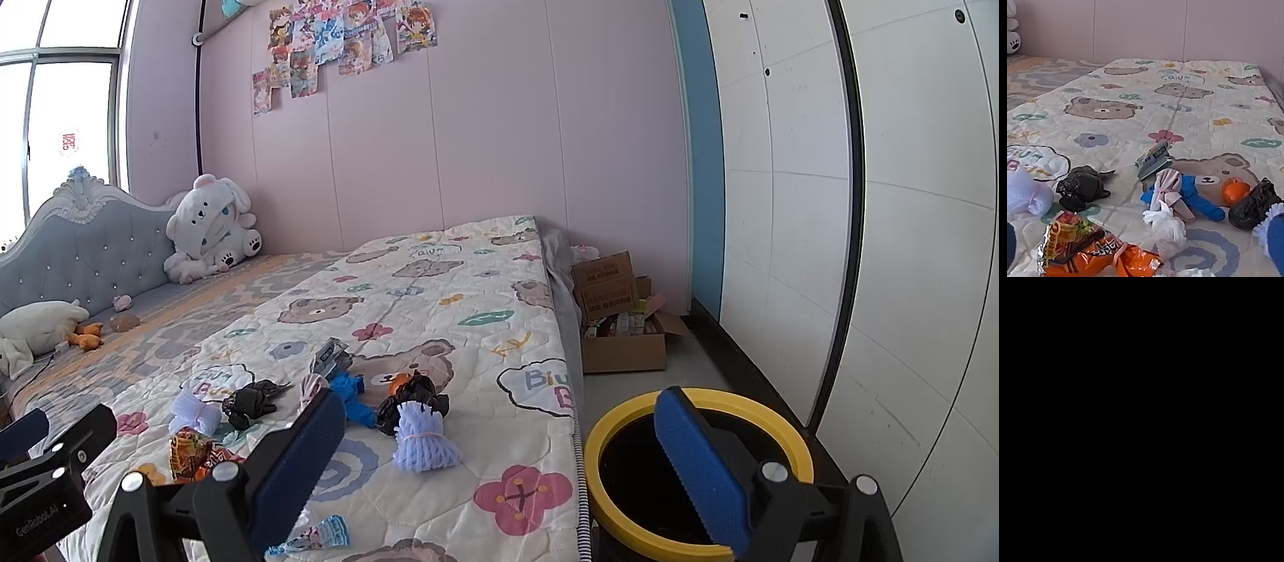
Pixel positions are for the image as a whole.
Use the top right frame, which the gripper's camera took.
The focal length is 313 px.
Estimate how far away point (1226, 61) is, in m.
1.779
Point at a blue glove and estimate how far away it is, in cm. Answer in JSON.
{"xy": [1199, 199], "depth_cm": 45.6}
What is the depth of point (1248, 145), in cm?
70.7
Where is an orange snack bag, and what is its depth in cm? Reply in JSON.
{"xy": [1090, 254], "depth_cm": 29.7}
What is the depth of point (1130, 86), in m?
1.301
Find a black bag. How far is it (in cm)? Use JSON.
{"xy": [1082, 186], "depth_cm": 45.2}
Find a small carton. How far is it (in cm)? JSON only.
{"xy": [1156, 157], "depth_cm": 54.3}
